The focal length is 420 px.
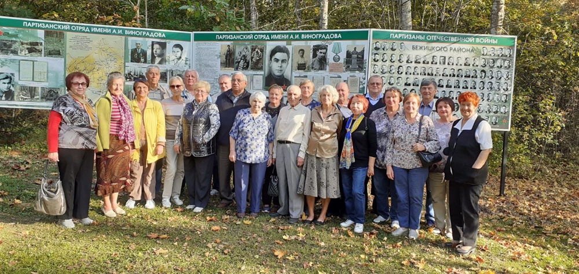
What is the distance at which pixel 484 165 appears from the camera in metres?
4.68

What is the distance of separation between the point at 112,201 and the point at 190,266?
226cm

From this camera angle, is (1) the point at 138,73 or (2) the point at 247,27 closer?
(1) the point at 138,73

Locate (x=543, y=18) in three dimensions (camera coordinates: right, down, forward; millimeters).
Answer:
(6856, -3205, 11445)

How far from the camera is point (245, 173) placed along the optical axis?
19.6 feet

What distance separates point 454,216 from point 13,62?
772 centimetres

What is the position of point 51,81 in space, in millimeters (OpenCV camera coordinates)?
(-4351, -1010, 7758)

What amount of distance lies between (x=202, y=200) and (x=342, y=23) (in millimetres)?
10882

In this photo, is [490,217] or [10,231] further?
[490,217]

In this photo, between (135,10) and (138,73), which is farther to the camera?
(135,10)

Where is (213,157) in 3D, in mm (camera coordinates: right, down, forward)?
(-1122, 303, 6258)

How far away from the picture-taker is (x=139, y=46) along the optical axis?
803 cm

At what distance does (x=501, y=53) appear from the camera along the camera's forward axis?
23.8 feet

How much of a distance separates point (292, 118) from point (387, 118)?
1.24 m

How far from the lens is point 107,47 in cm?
791

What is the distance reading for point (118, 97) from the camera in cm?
559

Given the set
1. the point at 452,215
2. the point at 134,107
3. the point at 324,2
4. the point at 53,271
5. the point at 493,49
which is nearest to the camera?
the point at 53,271

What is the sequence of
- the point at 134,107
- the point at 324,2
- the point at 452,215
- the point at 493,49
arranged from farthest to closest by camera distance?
the point at 324,2
the point at 493,49
the point at 134,107
the point at 452,215

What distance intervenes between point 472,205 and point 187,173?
3924 mm

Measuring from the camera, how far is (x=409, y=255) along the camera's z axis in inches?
188

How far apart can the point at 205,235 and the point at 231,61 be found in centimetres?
389

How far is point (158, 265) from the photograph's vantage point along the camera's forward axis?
426 centimetres

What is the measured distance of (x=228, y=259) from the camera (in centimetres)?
450
